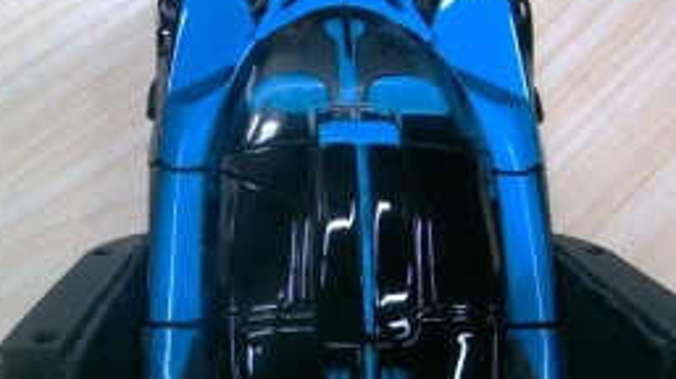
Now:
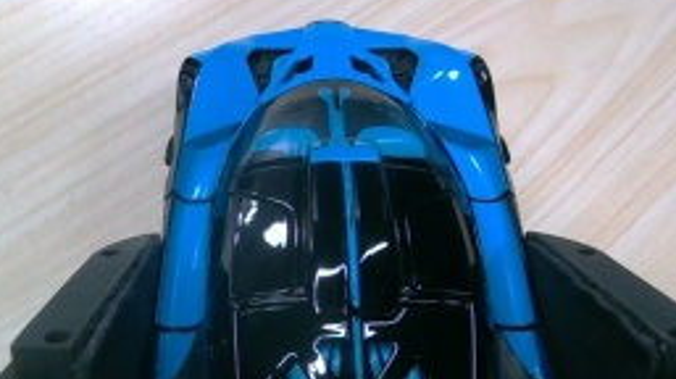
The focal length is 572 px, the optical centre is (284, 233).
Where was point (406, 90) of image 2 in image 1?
moved
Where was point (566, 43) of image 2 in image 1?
out of view
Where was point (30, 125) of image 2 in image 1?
out of view
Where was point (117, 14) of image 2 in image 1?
out of view
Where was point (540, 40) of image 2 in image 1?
out of view
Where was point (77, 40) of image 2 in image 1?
out of view
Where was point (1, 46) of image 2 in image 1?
out of view
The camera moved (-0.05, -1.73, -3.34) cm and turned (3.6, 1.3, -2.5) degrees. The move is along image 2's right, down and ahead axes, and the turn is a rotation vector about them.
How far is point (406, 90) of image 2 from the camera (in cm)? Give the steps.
Same point in image 1: it moved, so can't triangulate
Depth ≈ 10.2 cm
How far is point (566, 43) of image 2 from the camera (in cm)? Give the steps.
Same point in image 1: out of view, so can't triangulate
Depth ≈ 18.6 cm
